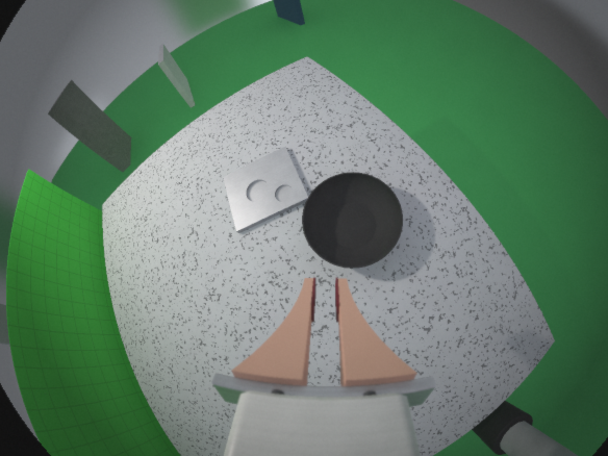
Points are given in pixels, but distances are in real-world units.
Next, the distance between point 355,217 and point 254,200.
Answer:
about 17 cm
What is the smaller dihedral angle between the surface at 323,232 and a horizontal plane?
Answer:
about 32 degrees
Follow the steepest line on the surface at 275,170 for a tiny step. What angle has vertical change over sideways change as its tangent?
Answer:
about 0 degrees
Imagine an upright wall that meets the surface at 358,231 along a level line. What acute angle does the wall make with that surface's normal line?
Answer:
about 0 degrees
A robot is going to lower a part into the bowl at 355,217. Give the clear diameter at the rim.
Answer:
about 13 cm
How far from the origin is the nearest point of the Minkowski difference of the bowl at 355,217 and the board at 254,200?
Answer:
about 2 cm
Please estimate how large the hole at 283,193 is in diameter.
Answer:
about 3 cm
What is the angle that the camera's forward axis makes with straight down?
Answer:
about 21 degrees
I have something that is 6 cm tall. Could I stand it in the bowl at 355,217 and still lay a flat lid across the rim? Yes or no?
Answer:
no
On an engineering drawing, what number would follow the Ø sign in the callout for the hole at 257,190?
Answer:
about 4 cm
